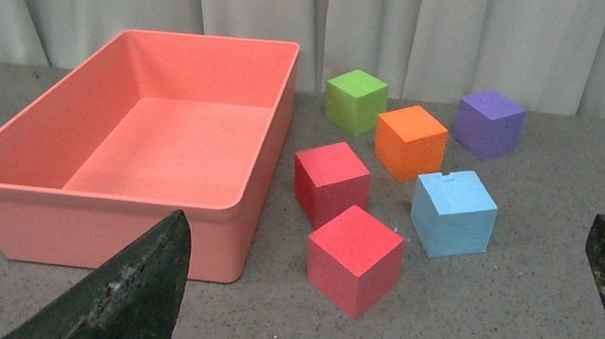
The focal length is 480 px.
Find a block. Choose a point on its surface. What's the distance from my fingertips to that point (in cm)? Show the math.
Where the fingertips would meet: pixel (389, 228), depth ≈ 10.2 cm
Block: pixel (354, 251), depth ≈ 39.1 cm
Ahead = object depth − fingertip depth = 39.1 − 10.2 = 28.9 cm
Right of the fingertips ≈ 0.1 cm
Down from the fingertips ≈ 7.1 cm
Straight-line distance = √(ahead² + right² + down²) = √(28.9² + 0.1² + 7.1²) = 29.8 cm
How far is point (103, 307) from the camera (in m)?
0.069
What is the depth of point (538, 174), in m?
0.592
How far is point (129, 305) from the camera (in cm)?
7.5
